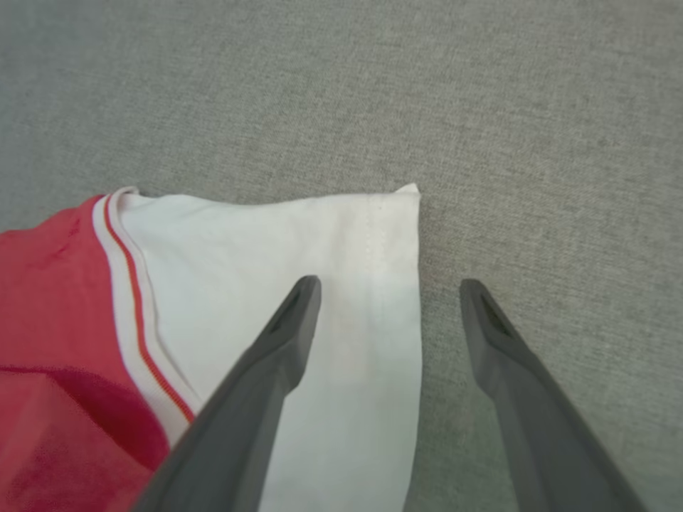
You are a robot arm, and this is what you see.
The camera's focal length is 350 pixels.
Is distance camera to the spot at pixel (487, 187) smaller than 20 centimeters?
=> yes
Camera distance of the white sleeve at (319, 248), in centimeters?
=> 12.2 centimeters
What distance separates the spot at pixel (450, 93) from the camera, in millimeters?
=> 133 millimeters
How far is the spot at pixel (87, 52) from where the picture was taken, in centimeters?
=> 19.4 centimeters
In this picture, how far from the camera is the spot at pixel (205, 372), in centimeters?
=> 12.8 centimeters
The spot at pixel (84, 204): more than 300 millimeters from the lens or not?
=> no
